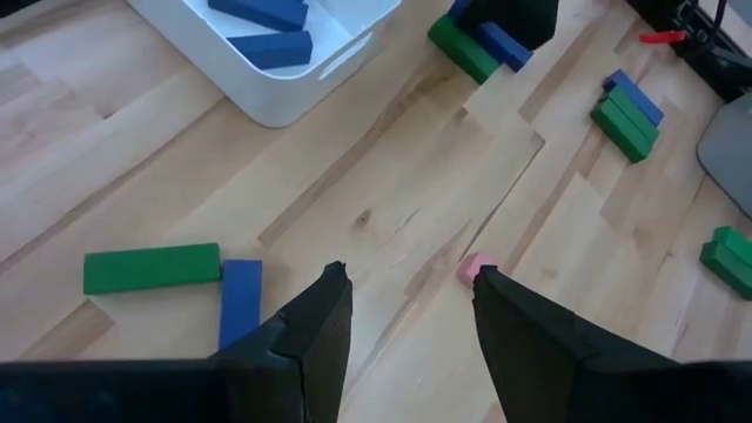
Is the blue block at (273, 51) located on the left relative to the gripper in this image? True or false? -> true
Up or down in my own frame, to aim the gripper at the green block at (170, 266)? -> For pointing at the green block at (170, 266), the required vertical shift in the end effector's frame is down.
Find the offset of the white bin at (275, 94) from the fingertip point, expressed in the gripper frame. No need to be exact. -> It's 3 in to the left, 2 in up and 6 in forward.
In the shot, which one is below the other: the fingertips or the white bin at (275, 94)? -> In the shot, the fingertips are below the white bin at (275, 94).
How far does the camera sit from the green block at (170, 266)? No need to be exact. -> I'd say 9 in.
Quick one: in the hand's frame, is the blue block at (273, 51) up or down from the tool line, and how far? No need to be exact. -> The gripper's vertical error to the blue block at (273, 51), expressed in its own frame, is 3 in up.
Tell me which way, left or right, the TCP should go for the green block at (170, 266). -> That's left.
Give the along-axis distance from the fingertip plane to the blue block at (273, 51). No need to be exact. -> About 9 in along the axis.
